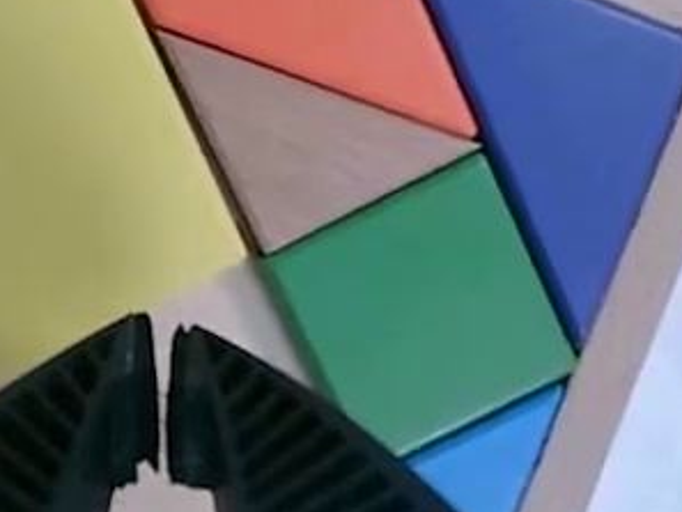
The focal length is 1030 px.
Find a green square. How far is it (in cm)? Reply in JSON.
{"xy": [419, 301], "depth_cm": 15.3}
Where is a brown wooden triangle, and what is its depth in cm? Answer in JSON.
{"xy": [327, 150], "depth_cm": 15.2}
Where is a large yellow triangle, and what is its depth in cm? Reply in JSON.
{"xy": [42, 187], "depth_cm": 15.2}
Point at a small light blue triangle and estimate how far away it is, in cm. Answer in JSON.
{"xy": [487, 462], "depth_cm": 15.6}
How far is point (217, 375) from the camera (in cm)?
11.9
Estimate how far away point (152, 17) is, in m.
0.15
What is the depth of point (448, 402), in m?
0.15
